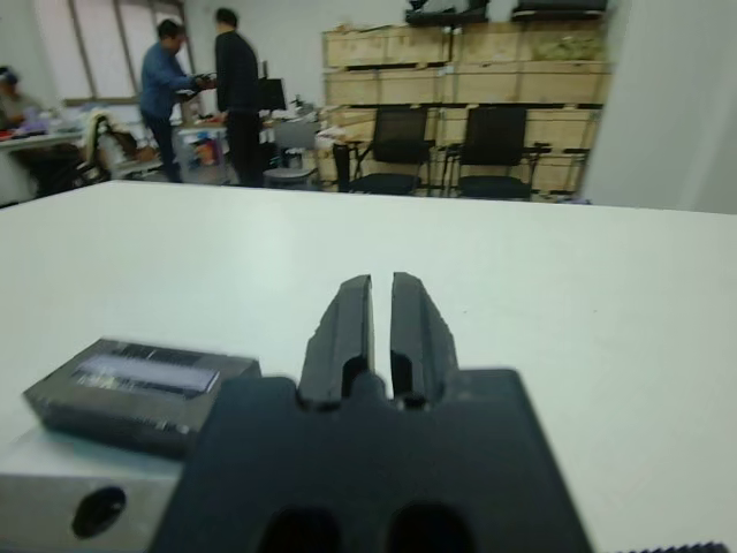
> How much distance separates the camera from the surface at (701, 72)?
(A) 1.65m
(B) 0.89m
(A) 1.65m
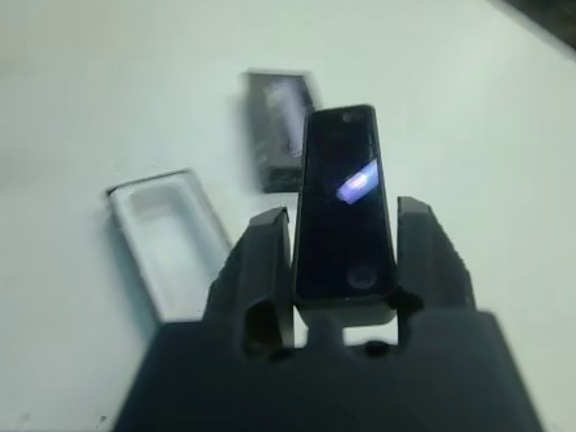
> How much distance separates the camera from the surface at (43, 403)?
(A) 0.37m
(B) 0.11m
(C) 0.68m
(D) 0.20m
(D) 0.20m
